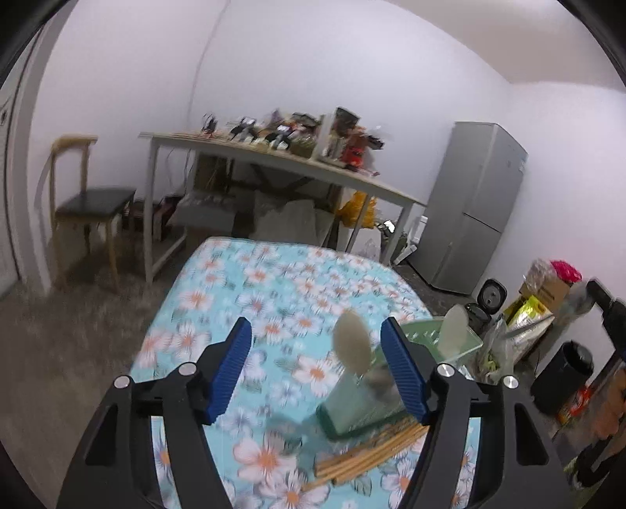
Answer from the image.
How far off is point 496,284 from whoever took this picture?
approx. 1.46 metres
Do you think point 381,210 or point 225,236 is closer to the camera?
point 225,236
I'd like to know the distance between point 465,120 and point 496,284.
approx. 1.72 metres
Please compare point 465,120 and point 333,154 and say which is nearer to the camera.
point 333,154
